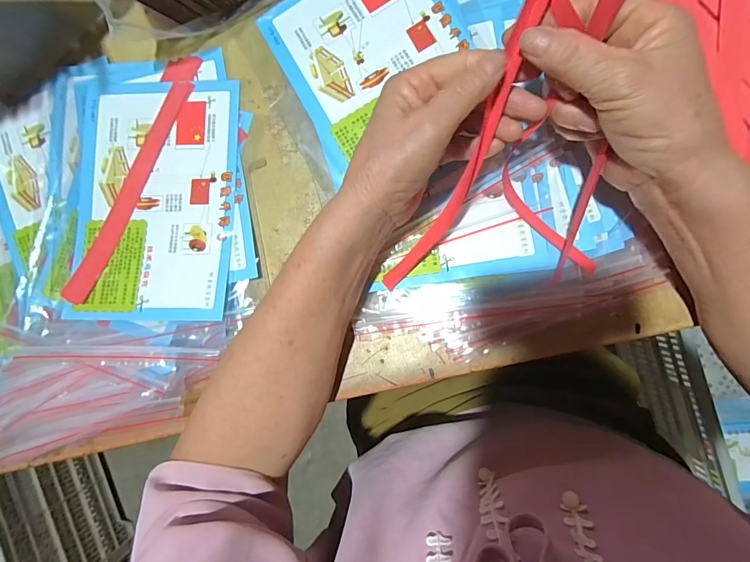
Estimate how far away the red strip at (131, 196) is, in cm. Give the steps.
Edges: (188, 57), (74, 305)
Physical size ~ 24.3 cm
Apparent size = sqrt((188 - 74)**2 + (305 - 57)**2) = 273 px
Focal length ~ 390 px
Depth = focal length * physical size / apparent size = 390 * 24.3 / 273 = 34.7 cm
